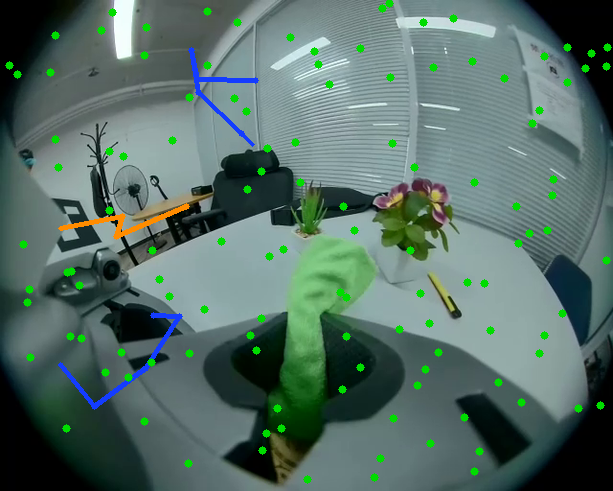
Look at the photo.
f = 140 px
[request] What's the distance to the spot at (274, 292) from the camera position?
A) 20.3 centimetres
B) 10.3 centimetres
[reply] A
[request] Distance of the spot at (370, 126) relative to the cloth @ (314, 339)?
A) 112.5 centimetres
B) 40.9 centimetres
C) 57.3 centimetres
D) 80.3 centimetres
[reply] D
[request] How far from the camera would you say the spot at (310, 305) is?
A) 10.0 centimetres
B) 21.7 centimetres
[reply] A
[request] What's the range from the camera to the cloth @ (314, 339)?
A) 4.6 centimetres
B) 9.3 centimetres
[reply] B
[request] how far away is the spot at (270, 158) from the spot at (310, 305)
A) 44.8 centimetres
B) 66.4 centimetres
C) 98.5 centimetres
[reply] C
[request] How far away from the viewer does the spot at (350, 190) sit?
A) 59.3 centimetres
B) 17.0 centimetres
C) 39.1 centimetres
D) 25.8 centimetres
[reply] A
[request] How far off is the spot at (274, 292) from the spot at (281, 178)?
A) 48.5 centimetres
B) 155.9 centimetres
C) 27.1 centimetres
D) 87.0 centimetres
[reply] D
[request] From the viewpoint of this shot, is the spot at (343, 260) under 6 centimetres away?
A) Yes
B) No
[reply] B
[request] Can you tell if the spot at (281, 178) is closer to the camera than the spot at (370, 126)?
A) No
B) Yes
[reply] A
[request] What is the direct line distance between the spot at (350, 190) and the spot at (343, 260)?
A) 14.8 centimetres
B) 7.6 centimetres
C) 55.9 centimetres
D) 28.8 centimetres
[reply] C
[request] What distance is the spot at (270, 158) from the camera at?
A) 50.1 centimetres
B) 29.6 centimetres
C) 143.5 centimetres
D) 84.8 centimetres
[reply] D
